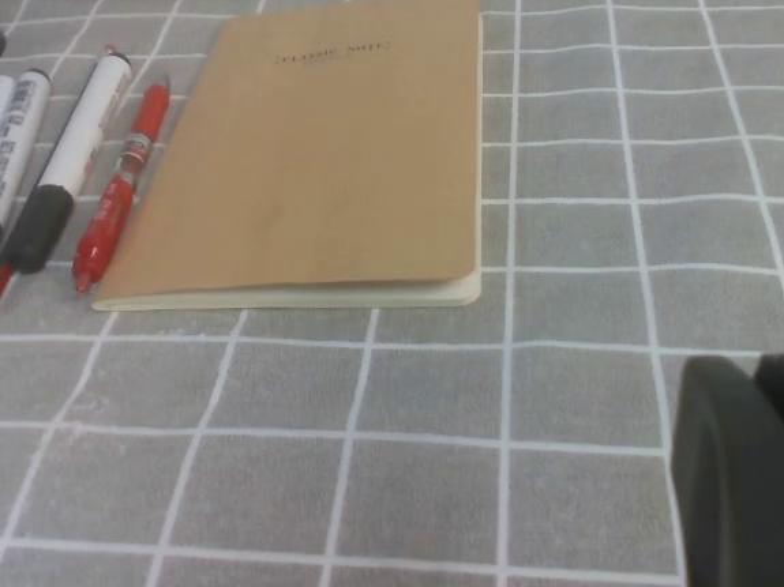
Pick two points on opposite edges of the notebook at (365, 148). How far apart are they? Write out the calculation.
Real span: about 13.7 cm
Edges: (165, 151), (480, 147)
Apparent span = sqrt((480 - 165)^2 + (151 - 147)^2) = 315 px
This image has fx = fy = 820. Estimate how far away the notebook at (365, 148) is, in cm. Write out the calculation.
Depth = focal length * real span / apparent span = 820 * 13.7 / 315 = 35.7 cm
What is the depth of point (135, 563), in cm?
23.2
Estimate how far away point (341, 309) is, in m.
0.29
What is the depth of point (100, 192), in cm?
35.0
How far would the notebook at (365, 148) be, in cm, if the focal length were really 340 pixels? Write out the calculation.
Depth = focal length * real span / apparent span = 340 * 13.7 / 315 = 14.8 cm
